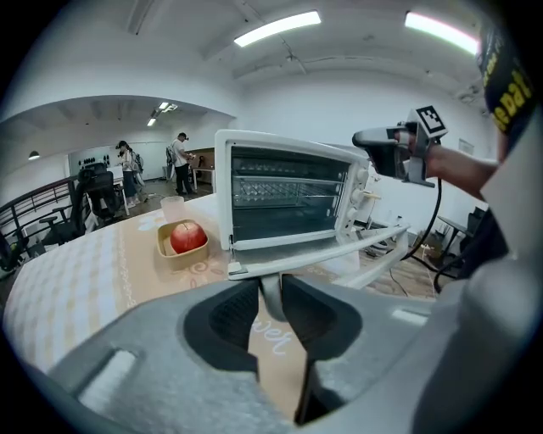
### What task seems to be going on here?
Handling the toaster oven's door

### Say the depth of the apple seen at (187, 238).
~24 cm

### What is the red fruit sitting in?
A small yellowish tray

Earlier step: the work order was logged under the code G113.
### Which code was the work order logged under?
G113

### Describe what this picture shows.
A gripper is in front of a white toaster oven with its door open, on a cloth-covered table in a large room with people in the background.

### Which one is more distant from the lens: the spot at (373, 114) or the spot at (200, 147)?
the spot at (200, 147)

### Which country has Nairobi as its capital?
Kenya

